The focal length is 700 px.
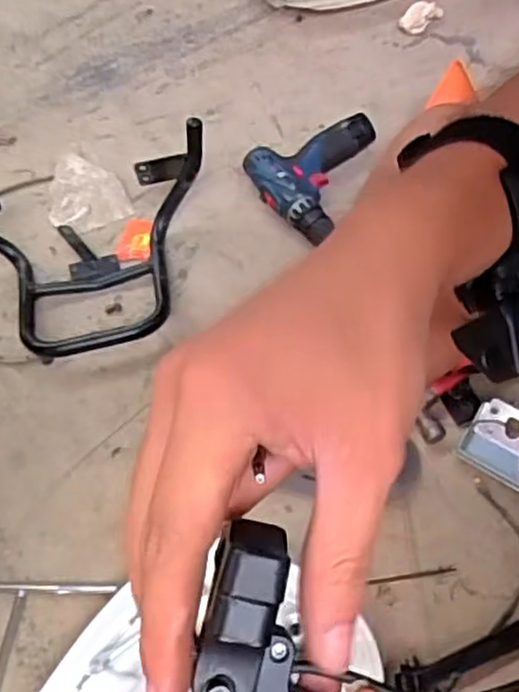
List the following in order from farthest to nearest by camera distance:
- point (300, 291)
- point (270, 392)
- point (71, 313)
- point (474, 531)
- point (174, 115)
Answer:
point (174, 115) → point (71, 313) → point (474, 531) → point (300, 291) → point (270, 392)

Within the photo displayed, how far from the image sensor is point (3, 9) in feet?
4.197

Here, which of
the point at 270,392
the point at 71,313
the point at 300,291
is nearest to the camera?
the point at 270,392

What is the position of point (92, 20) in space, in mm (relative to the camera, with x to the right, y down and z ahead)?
(-291, -577, 1265)

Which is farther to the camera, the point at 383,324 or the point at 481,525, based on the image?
the point at 481,525

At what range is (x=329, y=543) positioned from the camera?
0.206 meters

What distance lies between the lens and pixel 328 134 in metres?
0.973

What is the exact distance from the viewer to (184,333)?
2.929 ft

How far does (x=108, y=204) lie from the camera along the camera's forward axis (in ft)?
3.247

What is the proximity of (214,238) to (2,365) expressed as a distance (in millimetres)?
301

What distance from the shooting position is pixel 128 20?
1.270 m

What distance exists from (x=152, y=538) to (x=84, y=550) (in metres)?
0.580

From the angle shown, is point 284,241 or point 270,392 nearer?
point 270,392

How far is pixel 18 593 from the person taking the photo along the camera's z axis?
72.0 cm

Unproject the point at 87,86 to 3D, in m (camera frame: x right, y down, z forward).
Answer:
(-0.271, -0.418, 1.152)

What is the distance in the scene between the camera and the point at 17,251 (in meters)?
0.926

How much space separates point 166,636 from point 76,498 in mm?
601

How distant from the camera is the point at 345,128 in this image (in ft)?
3.223

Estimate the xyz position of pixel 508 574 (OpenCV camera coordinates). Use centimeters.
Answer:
(24.4, 22.3, 67.4)

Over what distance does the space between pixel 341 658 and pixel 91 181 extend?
90.9 centimetres

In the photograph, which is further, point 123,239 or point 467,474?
point 123,239

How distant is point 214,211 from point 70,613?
530 mm
